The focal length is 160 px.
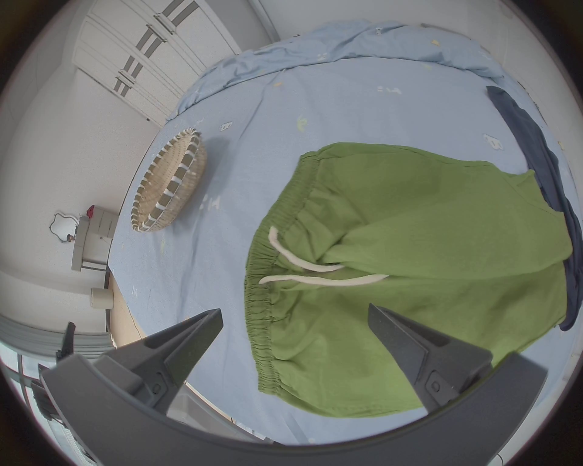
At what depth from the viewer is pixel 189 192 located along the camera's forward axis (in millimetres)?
271

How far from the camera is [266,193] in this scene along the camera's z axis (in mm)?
243

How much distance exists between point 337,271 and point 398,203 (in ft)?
0.353

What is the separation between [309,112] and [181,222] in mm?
358

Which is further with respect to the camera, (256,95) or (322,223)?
(256,95)

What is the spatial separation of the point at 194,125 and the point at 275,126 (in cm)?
42.8

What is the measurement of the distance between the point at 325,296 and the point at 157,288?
387 mm

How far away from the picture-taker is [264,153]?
0.889ft

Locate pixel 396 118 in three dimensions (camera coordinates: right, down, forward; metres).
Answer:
(0.181, -0.196, 0.197)

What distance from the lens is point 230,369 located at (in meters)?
0.189

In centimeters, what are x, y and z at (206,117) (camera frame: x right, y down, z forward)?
(-30.2, -41.9, 44.6)

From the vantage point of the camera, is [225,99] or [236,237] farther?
[225,99]

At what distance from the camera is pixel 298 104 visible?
0.925 feet

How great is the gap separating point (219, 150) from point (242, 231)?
0.762 feet

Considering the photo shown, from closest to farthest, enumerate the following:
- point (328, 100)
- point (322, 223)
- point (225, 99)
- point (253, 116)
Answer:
point (322, 223) < point (328, 100) < point (253, 116) < point (225, 99)

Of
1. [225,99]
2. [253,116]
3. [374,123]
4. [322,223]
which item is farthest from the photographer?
[225,99]

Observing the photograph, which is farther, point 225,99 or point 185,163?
point 225,99

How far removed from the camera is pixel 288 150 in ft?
0.829

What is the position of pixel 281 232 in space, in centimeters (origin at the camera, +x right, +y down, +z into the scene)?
(-1.0, -0.1, 15.9)

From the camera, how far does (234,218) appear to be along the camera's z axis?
9.98 inches

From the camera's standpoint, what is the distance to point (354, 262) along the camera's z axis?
0.451 ft

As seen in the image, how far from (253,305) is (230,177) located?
23.7 centimetres

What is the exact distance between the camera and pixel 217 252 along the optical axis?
25.0 cm
